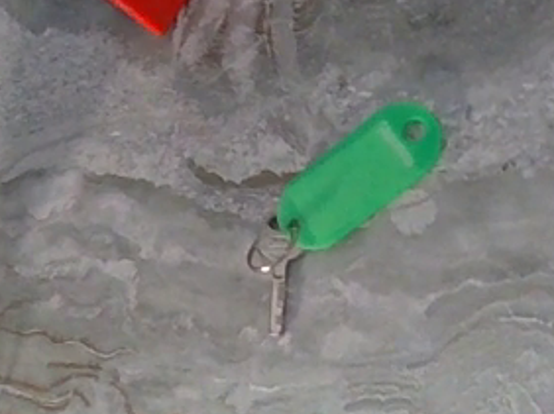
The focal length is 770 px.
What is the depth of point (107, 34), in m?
0.262
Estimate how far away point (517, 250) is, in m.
0.181
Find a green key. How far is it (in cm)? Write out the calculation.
Location: (356, 189)
Opposite edges: (288, 234), (435, 116)
Size in pixels = sqrt((435 - 288)^2 + (234 - 116)^2) = 189 px
Real size: about 4.8 cm
Distance = focal length * real size / size in pixels = 770 * 4.8 / 189 = 19.6 cm
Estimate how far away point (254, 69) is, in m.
0.228
